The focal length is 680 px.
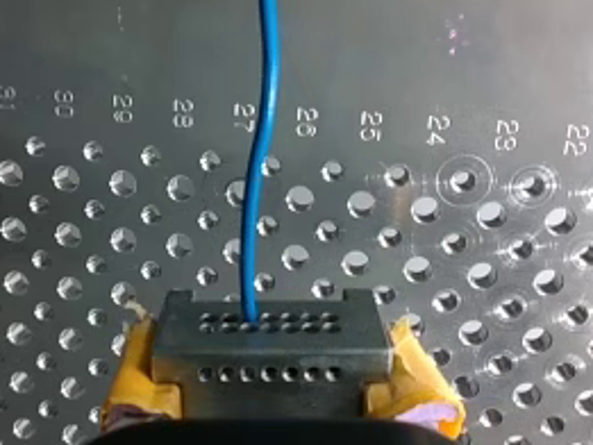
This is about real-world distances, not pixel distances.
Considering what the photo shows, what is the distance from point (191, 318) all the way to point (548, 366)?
14.8cm

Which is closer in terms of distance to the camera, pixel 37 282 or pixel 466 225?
pixel 466 225

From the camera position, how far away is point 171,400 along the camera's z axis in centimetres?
11.5

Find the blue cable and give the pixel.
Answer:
[266, 130]

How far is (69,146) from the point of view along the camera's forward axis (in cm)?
22.6

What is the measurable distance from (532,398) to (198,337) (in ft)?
0.505

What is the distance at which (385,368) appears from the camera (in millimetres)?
118

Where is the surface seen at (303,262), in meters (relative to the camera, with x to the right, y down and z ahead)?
(0.002, 0.013, 0.228)

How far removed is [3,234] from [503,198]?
169mm

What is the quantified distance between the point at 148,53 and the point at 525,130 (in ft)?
0.386

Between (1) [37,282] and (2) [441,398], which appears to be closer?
(2) [441,398]

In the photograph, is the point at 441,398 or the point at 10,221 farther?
the point at 10,221

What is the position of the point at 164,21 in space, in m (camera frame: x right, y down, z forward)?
(-0.041, -0.062, 0.212)

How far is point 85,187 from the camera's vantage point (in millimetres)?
229

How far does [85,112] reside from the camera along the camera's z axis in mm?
222

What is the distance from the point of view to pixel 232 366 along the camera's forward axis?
0.384ft

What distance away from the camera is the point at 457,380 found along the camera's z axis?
0.236 m

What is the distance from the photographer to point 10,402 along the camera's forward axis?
0.255 meters
